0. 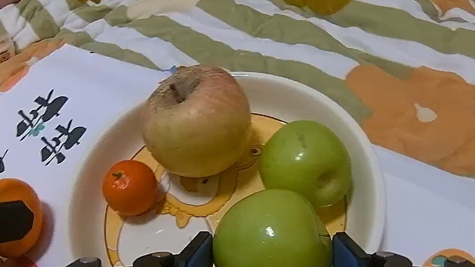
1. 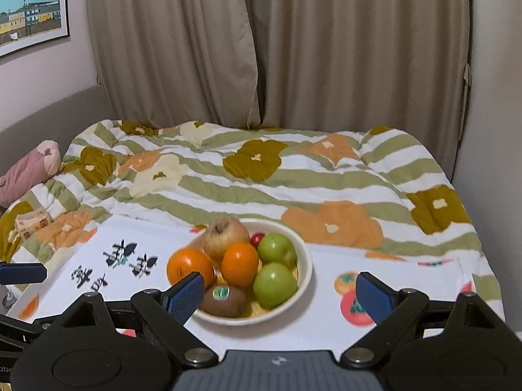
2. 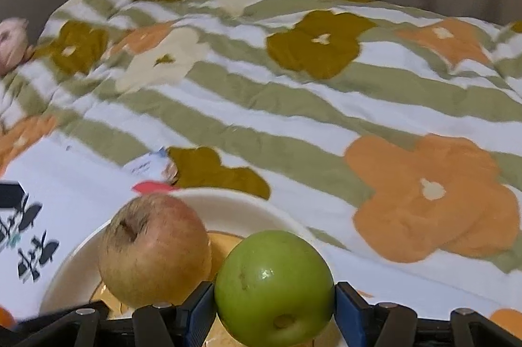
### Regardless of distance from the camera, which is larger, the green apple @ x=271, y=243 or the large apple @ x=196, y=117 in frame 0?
large apple

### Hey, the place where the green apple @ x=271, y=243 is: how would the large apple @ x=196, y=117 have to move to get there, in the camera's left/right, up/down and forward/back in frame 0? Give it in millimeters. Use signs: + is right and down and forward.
+41, +54, -63

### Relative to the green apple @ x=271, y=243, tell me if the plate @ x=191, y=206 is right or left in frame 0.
left

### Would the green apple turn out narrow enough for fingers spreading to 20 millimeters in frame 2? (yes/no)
no

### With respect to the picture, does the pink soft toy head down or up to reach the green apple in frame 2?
down

